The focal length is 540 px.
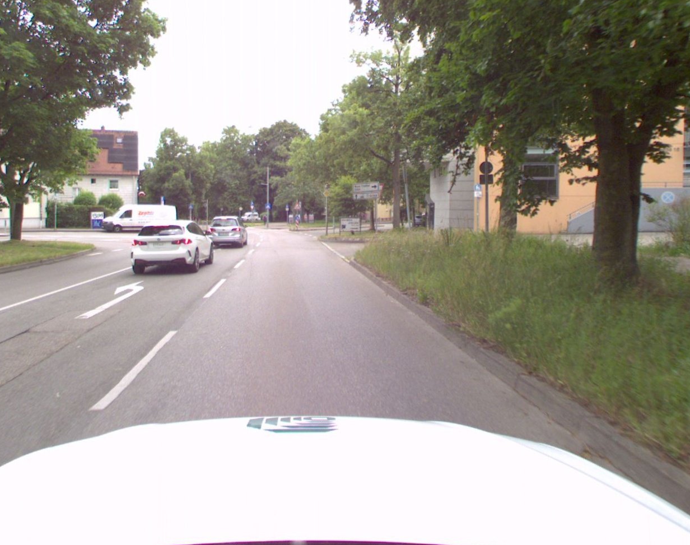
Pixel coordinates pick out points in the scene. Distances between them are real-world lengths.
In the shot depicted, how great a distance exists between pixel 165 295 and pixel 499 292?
22.0 feet

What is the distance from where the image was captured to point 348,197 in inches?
1380

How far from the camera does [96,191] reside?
59959 mm

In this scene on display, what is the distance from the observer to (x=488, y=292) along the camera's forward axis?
6149mm

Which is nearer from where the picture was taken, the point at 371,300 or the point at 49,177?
the point at 371,300

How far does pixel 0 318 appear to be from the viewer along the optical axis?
837 centimetres

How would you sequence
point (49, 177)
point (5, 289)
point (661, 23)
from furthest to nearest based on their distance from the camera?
1. point (49, 177)
2. point (5, 289)
3. point (661, 23)

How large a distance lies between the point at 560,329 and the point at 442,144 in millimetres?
4599

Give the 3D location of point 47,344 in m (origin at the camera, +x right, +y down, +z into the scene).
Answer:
(-3.81, 0.90, 6.65)

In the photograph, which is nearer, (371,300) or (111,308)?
(111,308)

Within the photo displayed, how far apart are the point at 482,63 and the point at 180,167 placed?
218ft

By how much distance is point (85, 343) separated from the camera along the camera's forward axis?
659cm

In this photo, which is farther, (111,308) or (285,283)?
(285,283)

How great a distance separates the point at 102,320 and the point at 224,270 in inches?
301

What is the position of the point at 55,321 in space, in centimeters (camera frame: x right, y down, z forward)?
(-453, 75, 808)

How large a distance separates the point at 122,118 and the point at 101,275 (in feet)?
30.7

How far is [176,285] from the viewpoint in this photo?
40.2 ft

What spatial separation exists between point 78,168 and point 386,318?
74.3 ft

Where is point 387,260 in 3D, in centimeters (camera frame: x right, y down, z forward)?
(88, -32, 1283)

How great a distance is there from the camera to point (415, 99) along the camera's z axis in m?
15.6

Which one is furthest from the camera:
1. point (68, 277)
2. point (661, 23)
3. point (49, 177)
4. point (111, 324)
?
point (49, 177)

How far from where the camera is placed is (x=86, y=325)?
25.4 feet

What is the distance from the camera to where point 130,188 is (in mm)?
61325
